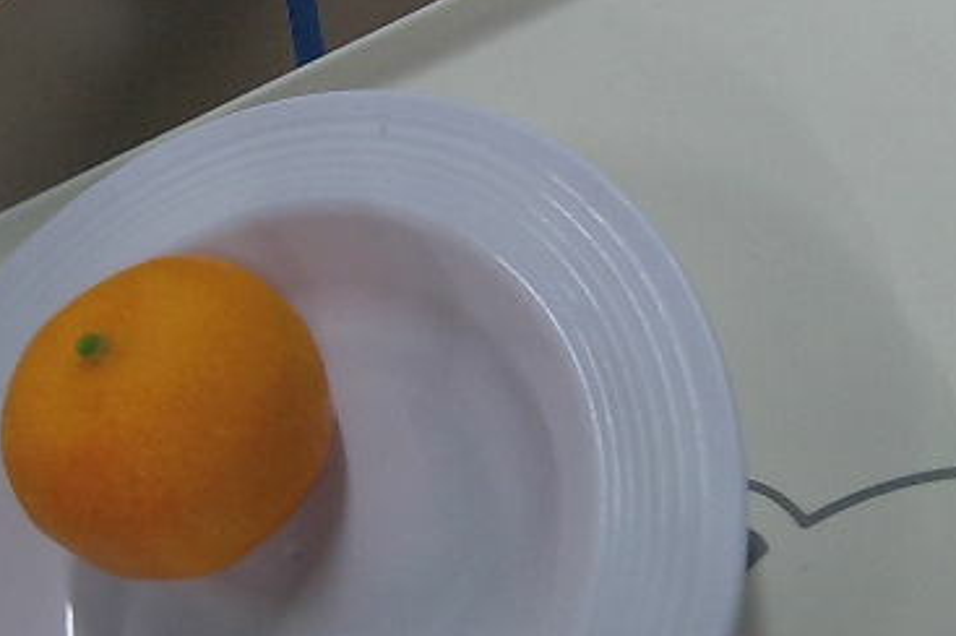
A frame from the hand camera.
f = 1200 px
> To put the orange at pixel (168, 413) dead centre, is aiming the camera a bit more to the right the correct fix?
No.
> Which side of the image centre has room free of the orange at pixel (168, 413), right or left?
Right.
